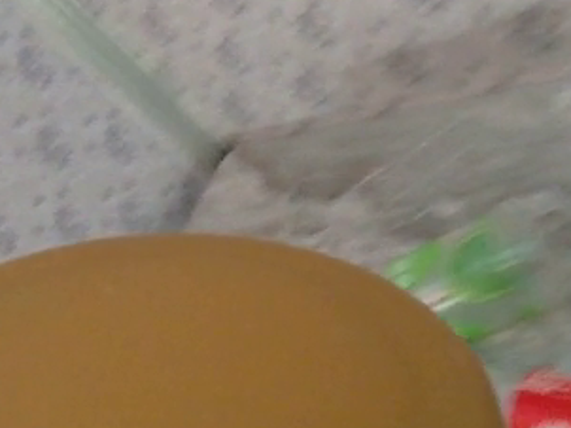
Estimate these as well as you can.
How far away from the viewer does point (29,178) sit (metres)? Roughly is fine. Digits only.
0.77
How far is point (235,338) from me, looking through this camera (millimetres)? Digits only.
62
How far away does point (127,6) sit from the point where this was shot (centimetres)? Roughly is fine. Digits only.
78
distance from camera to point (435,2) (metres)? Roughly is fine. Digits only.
0.62
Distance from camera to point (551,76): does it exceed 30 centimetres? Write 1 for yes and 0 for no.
1
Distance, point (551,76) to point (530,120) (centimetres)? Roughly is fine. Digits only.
4
